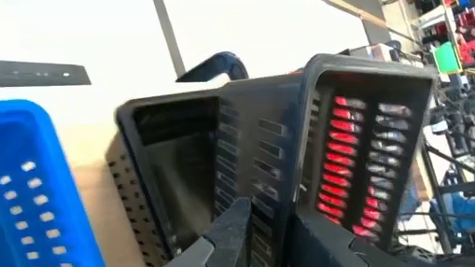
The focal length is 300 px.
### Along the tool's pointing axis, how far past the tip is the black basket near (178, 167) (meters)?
0.106

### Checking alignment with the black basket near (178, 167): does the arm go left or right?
left

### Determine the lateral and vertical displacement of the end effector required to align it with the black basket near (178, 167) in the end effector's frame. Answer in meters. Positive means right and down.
[-0.059, 0.024]

